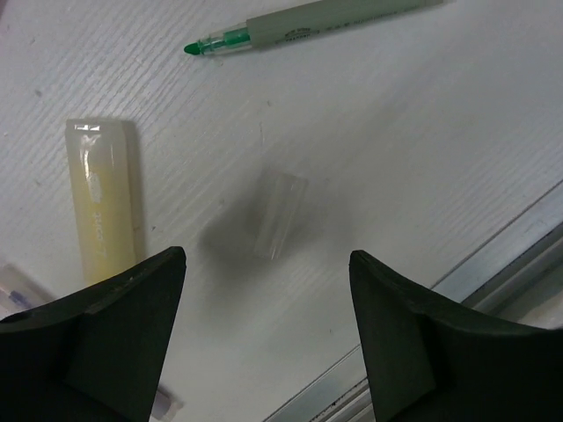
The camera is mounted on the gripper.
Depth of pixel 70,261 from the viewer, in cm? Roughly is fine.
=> Looks like 16 cm.
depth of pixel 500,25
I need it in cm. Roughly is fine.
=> 14 cm or so.
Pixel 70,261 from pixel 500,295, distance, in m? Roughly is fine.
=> Close to 0.23 m.
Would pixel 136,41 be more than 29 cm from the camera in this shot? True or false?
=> false
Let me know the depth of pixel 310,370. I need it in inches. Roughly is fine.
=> Close to 7 in.
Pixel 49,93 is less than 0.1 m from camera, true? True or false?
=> false
